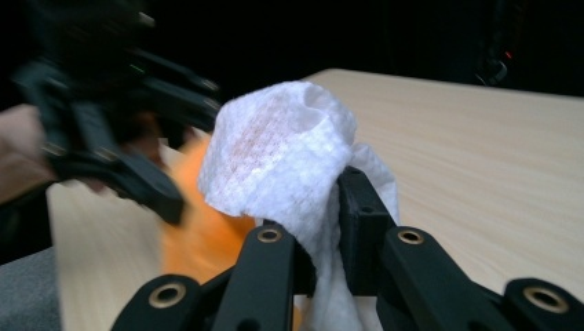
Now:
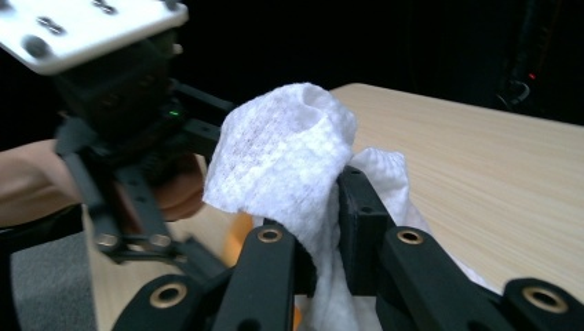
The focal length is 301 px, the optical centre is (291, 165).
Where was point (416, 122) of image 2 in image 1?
[392, 102]
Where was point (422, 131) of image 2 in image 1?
[397, 111]
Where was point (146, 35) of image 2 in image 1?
moved
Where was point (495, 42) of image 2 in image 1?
[470, 22]
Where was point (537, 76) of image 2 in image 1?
[514, 55]
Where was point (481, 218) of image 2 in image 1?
[454, 191]
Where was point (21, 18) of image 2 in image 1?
out of view
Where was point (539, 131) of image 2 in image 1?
[510, 103]
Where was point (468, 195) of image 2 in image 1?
[442, 169]
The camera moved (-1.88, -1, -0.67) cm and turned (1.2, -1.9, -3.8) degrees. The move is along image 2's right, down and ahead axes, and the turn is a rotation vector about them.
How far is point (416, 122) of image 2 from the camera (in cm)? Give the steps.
In image 1: (392, 102)
Lens distortion: small
Without the rotation = (392, 102) rotated by (-1.2, 1.9, 3.8) degrees = (407, 115)
Shift in x = 407 - 416 = -9 px, too small to triangulate
Depth by eye: about 49.5 cm
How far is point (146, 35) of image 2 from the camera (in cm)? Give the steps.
In image 1: it moved, so can't triangulate
Depth by eye: about 14.0 cm
